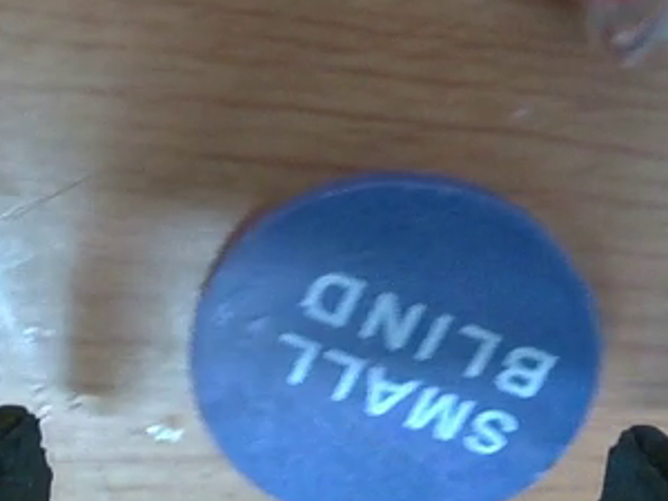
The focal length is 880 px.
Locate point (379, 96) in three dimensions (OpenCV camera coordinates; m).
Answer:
(0.005, -0.016, 0.091)

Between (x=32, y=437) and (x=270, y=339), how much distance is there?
0.027 m

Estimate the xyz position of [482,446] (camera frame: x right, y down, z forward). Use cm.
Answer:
(1.8, 2.3, 10.6)

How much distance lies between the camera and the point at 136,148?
9.3 cm

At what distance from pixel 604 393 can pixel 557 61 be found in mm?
42

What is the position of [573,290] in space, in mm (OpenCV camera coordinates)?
(26, 4, 98)

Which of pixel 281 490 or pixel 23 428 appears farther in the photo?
pixel 281 490

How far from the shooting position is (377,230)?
9.5 centimetres

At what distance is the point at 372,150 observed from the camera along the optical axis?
9.3cm

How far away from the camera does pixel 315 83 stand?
0.090 metres

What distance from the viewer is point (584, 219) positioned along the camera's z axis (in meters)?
0.097

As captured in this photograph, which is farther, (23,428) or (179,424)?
(179,424)

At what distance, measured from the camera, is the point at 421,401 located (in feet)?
0.340

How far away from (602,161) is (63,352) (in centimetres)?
6.6

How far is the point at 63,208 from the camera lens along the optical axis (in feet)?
0.317

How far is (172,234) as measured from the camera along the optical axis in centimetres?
9.8

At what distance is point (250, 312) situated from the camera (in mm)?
99
